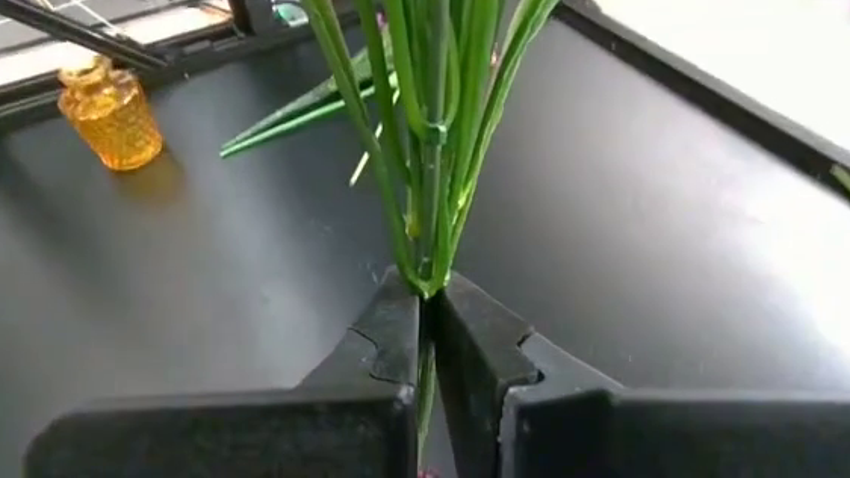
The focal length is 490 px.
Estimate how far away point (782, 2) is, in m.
2.325
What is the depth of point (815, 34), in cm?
211.5
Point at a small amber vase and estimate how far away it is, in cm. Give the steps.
Location: (103, 106)
Endpoints: (79, 68), (148, 161)
Span in pixels = √((148 - 79)² + (161 - 68)²) = 116 px
Physical span ≈ 10.8 cm
Depth = focal length · physical span / span in pixels = 490 · 10.8 / 116 = 45.6 cm
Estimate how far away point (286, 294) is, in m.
0.391
